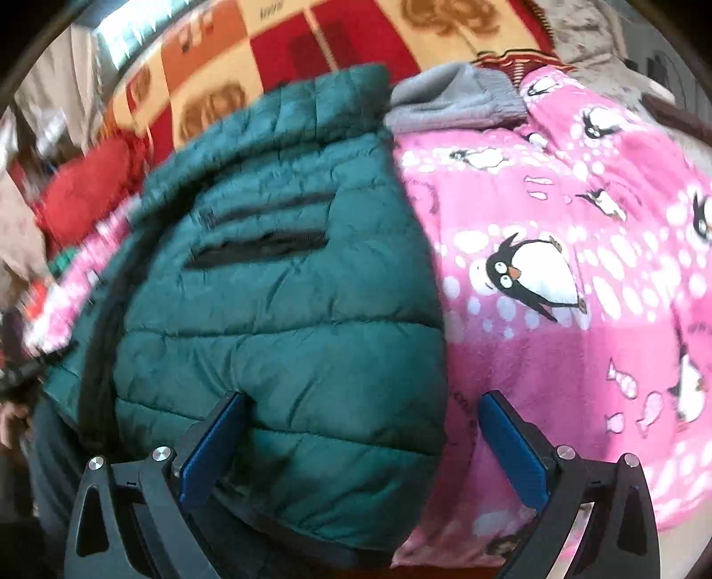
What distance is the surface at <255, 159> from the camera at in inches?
10.0

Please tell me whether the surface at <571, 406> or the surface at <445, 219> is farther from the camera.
surface at <445, 219>

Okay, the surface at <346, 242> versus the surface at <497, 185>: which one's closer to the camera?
surface at <346, 242>

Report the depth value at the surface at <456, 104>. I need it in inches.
10.2

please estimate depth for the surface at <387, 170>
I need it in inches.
6.5

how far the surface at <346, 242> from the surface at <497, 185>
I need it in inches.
4.8

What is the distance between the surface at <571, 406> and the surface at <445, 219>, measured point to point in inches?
4.9

